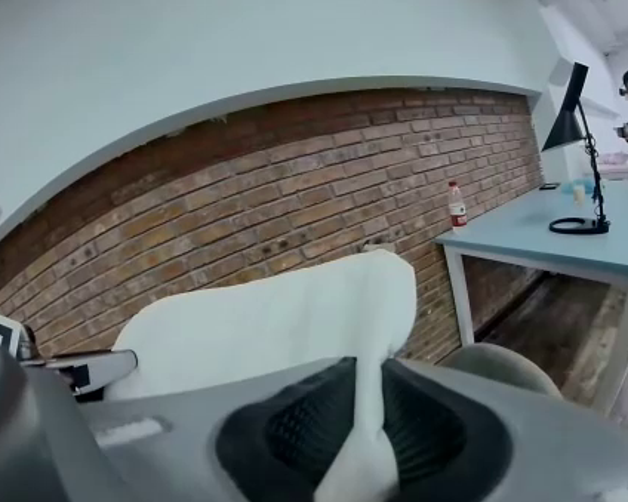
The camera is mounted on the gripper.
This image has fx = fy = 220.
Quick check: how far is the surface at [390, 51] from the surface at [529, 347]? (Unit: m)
It's about 1.58 m.
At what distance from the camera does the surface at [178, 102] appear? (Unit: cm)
About 53 cm from the camera.
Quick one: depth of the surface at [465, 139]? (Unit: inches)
It's 35 in away.
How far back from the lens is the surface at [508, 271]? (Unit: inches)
Roughly 42 in from the viewpoint.
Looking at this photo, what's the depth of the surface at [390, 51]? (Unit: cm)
Maybe 62 cm.
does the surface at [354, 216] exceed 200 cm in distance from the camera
No
